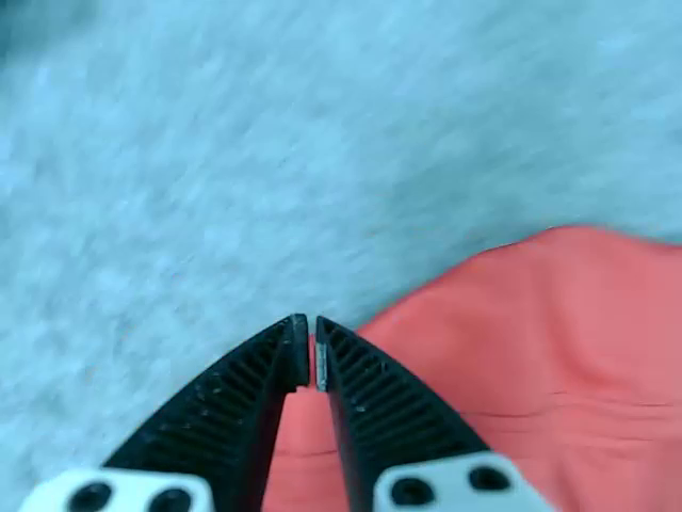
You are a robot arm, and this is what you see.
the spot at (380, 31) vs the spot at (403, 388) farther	the spot at (380, 31)
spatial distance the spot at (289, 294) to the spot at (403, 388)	0.123m
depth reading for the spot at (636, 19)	0.233m
